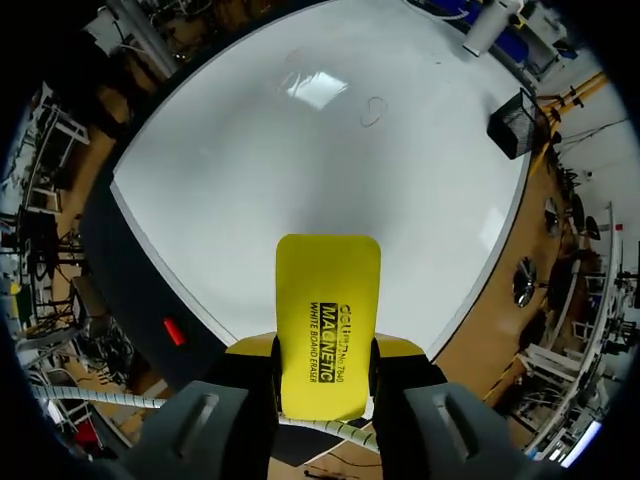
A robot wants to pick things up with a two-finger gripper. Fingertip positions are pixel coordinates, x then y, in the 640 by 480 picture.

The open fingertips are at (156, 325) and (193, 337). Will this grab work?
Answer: No

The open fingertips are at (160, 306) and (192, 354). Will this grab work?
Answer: Yes

